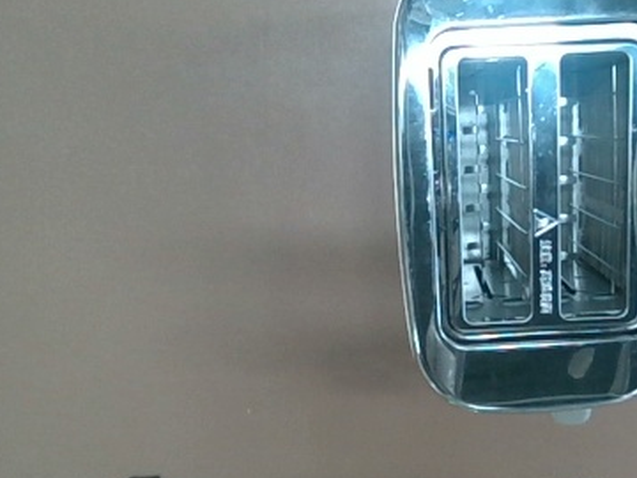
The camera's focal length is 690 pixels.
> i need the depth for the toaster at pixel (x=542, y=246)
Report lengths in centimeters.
Close to 34.8 centimeters.
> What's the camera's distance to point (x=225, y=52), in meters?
I'd say 0.538 meters.
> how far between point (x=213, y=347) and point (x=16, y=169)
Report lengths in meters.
The distance is about 0.207 meters.
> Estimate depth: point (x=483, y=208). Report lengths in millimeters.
That's 442 millimeters.
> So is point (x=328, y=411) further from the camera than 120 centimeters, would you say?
nope
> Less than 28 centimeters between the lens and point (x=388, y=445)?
nope
